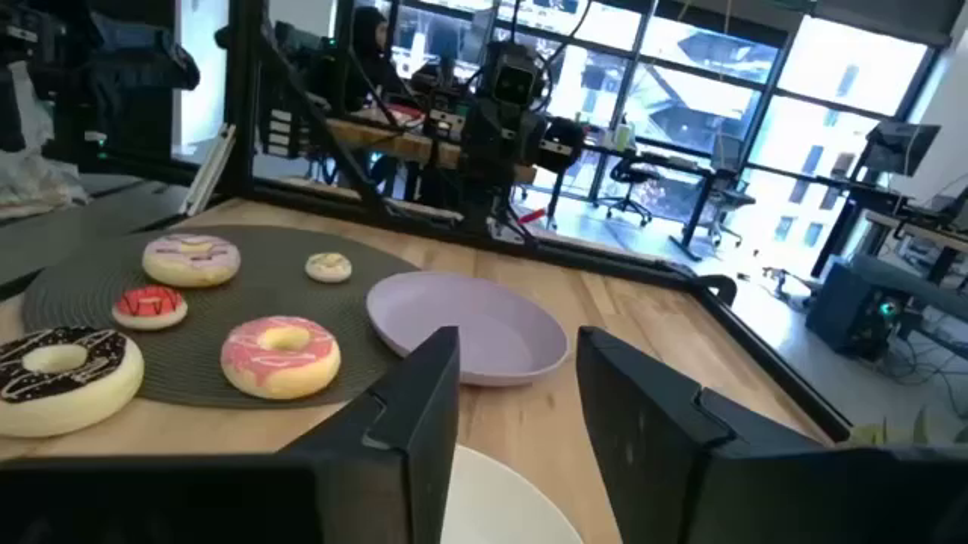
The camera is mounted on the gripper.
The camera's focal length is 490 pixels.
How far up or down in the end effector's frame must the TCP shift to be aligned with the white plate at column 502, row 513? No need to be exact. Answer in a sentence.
It's 18 cm down in the gripper's frame.

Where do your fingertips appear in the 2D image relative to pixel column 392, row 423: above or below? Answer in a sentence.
In the 2D image, the fingertips are above pixel column 392, row 423.

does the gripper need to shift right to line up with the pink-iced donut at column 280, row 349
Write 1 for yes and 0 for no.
0

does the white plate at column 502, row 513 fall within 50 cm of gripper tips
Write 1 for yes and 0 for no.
1

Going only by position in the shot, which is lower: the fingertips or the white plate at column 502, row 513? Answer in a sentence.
In the shot, the white plate at column 502, row 513 appears lower than the fingertips.

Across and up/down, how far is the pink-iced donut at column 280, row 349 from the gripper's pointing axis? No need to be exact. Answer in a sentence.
It's 16 cm left and 12 cm down.

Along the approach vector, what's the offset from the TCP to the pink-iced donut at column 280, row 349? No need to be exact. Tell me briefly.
22 cm ahead.

